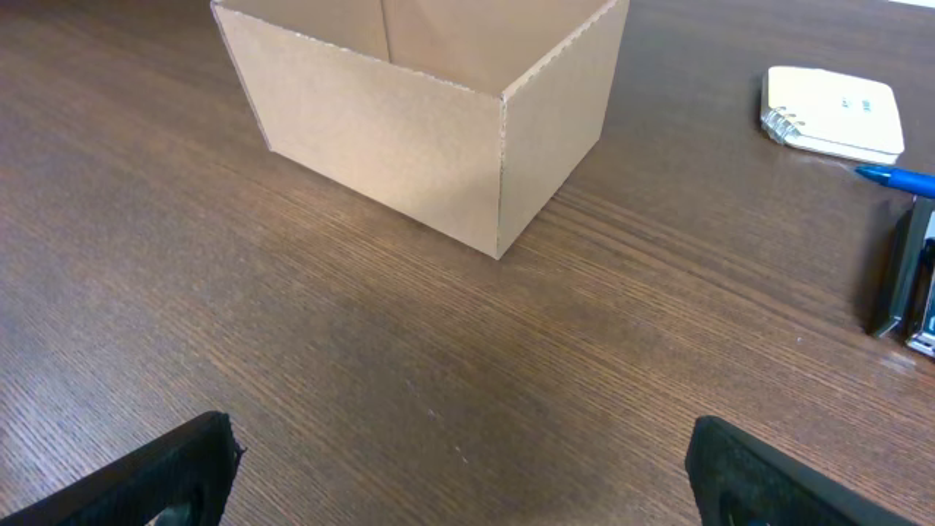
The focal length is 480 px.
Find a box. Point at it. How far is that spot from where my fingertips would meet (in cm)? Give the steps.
Where the fingertips would meet: at (462, 435), depth ≈ 9.5 cm
Box: at (422, 101), depth ≈ 21.4 cm
Ahead = object depth - fingertip depth = 21.4 - 9.5 = 11.9 cm
Right of the fingertips ≈ -1.8 cm
Down from the fingertips ≈ -10.7 cm
Total distance = √(ahead² + right² + down²) = √(11.9² + (-1.8)² + (-10.7)²) = 16.1 cm
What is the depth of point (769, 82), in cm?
34.3
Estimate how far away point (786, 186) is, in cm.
29.7
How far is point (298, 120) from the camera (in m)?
0.29
